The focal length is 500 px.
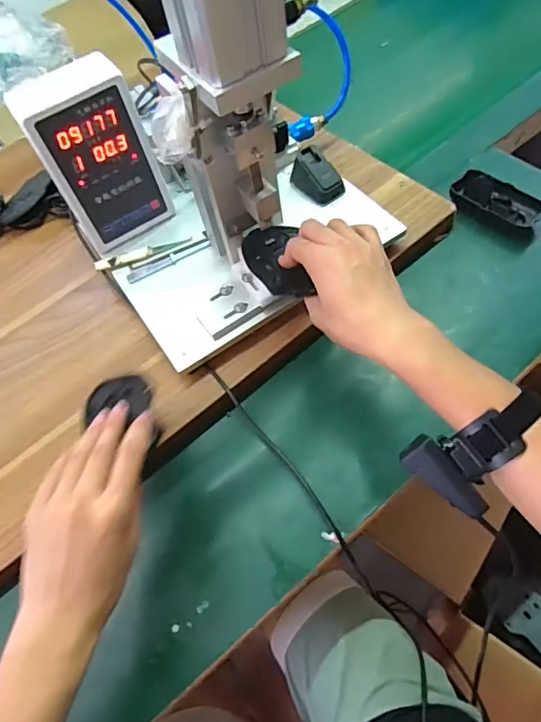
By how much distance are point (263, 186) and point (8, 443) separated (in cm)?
36.9

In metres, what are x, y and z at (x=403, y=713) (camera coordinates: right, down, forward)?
(0.129, 0.340, 0.478)

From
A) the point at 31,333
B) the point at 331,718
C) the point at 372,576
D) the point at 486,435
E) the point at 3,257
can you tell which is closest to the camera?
the point at 486,435

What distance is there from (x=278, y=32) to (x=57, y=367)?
402mm

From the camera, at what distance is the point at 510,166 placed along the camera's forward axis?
652 mm

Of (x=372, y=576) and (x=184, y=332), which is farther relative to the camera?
(x=372, y=576)

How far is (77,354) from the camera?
0.56 m

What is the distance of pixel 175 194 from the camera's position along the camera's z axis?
0.64m

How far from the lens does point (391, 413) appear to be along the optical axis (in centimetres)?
51.9

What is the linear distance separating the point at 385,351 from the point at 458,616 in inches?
21.74

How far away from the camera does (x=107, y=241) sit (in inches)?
23.34

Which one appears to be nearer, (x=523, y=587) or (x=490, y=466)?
(x=490, y=466)

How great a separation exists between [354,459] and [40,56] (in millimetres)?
794

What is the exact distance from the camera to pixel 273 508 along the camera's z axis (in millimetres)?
474

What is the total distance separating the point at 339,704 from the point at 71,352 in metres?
0.46

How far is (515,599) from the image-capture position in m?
0.80

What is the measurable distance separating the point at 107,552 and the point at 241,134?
333 millimetres

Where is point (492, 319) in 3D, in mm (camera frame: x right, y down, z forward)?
(239, -45, 534)

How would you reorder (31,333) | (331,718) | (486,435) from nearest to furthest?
(486,435) < (331,718) < (31,333)

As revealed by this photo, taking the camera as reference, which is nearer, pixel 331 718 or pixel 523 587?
pixel 331 718

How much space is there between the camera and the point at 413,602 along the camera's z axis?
29.49 inches

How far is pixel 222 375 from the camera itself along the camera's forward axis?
0.52 metres

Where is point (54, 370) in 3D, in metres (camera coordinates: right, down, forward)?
(-0.242, 0.011, 0.556)
